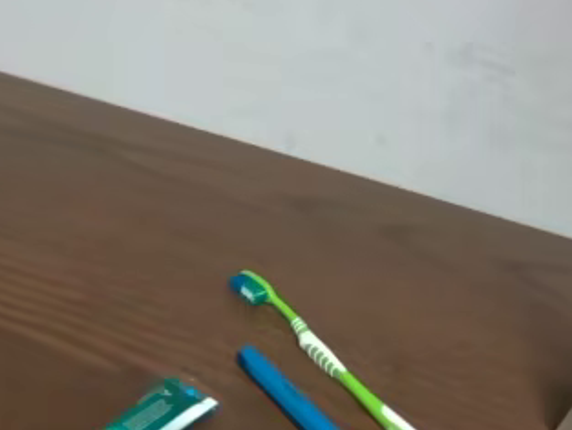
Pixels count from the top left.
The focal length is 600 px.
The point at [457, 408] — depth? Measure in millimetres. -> ~353 mm
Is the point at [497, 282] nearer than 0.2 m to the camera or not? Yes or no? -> no
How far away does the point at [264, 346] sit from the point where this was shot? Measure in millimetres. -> ~362 mm
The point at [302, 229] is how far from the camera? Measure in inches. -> ~19.6 in
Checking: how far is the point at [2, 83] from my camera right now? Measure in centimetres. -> ~61.3 cm
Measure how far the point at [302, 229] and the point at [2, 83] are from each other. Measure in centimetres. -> ~35.5 cm
